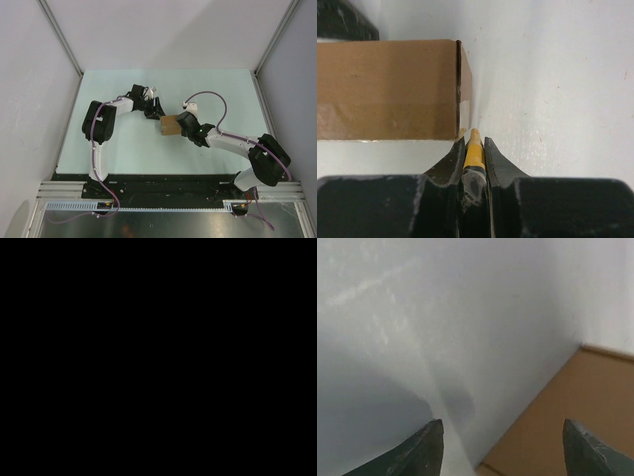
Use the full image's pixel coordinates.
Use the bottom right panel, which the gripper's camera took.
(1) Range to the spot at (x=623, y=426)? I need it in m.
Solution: It's about 0.167 m away.
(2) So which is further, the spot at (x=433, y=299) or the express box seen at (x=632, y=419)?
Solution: The express box seen at (x=632, y=419) is farther.
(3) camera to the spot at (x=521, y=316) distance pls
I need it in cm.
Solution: Estimated at 17.7 cm.
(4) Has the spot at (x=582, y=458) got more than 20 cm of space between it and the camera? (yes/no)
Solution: no
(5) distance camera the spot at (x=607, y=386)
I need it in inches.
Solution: 7.5 in or so.
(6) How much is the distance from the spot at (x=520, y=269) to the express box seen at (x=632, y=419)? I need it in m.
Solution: About 0.096 m, straight-line.
